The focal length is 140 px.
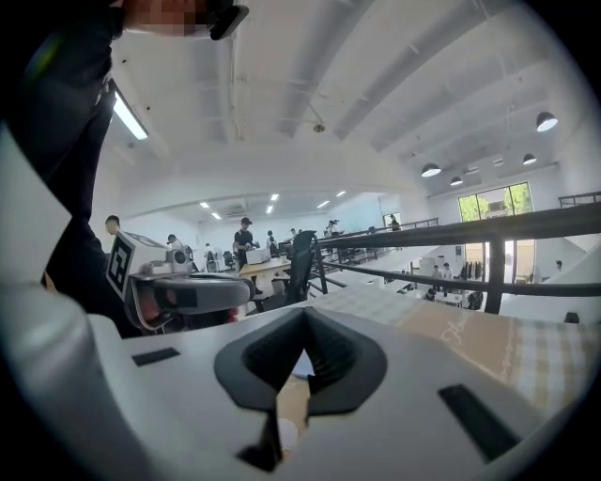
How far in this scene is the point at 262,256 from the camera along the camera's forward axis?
262.3cm

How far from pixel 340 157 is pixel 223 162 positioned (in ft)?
9.691

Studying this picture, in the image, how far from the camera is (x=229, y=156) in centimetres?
270.7

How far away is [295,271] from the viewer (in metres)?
1.036

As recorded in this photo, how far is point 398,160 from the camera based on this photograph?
4.250 m

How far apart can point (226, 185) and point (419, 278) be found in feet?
10.961

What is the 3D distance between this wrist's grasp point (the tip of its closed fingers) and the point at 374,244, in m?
0.782

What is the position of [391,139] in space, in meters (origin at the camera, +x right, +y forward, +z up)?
(2.621, 3.331, 3.002)

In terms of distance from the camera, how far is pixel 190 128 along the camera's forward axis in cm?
189.8

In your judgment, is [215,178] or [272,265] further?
[215,178]

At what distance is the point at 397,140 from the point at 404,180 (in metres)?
1.614

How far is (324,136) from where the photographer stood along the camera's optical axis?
3.252 metres

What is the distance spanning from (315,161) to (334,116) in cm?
118.3

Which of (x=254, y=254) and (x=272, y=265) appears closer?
(x=272, y=265)

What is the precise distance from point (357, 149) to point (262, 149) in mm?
2752

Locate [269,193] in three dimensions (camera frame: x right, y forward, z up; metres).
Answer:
(-0.743, 3.037, 1.043)

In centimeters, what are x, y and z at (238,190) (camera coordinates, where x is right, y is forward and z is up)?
(-137.0, 278.9, 105.8)

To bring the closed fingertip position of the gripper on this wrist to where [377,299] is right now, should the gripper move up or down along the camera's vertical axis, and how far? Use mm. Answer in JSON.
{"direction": "down", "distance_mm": 202}

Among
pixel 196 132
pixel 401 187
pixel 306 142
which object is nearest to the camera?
pixel 196 132

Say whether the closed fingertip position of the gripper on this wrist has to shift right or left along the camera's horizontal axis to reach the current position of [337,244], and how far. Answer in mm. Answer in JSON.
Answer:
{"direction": "right", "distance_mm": 282}

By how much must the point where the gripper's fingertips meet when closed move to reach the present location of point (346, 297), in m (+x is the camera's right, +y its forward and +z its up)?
(0.215, 0.528, -0.221)

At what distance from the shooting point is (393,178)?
4162 millimetres

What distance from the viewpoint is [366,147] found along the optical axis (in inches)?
150.30

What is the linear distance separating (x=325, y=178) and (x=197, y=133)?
10.109 ft

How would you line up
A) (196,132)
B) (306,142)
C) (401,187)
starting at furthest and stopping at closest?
1. (401,187)
2. (306,142)
3. (196,132)

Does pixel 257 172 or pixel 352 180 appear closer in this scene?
pixel 257 172

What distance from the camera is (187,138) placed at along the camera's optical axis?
209.9 cm
